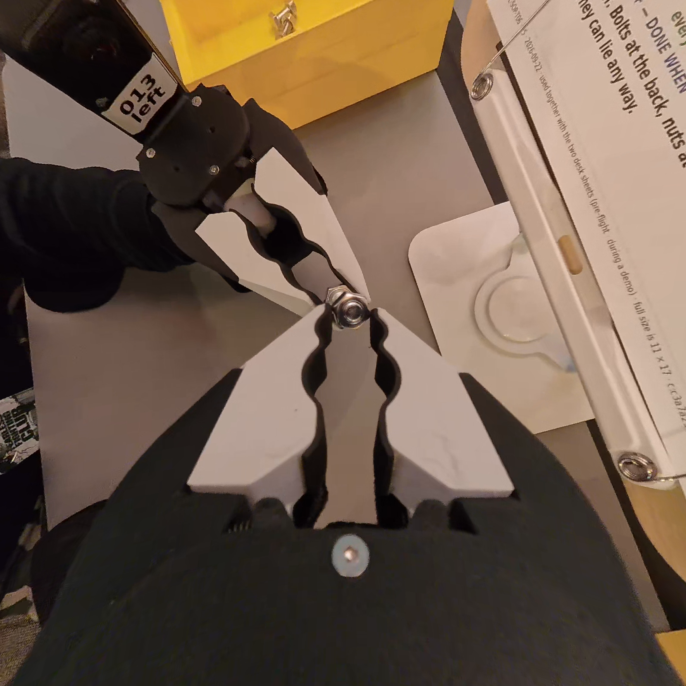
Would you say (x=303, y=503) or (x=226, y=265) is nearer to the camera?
(x=226, y=265)

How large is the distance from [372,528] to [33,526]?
39.6cm

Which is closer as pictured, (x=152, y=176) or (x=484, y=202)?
(x=152, y=176)

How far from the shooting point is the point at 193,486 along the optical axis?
64 mm

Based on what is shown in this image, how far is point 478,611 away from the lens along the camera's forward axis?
0.143 ft

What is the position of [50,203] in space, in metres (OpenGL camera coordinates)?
(-0.267, 0.128, -0.292)

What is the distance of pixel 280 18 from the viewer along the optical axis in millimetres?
387

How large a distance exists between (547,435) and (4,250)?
0.560m

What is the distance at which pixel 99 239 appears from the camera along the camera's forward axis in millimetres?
297

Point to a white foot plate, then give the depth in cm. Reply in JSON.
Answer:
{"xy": [481, 311], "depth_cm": 30.5}

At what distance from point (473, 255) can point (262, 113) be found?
232 mm

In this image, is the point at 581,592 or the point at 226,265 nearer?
the point at 581,592

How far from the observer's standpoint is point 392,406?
0.269ft

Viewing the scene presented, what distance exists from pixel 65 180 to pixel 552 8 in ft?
1.242

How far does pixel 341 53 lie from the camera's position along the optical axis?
0.304 meters

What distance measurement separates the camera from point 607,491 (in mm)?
272

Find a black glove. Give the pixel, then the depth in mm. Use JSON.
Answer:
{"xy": [58, 226], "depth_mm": 300}

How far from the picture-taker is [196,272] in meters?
0.376

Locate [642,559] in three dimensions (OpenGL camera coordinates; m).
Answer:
(0.255, -0.183, -0.260)

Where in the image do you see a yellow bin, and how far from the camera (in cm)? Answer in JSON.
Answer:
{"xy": [319, 49], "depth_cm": 29.4}
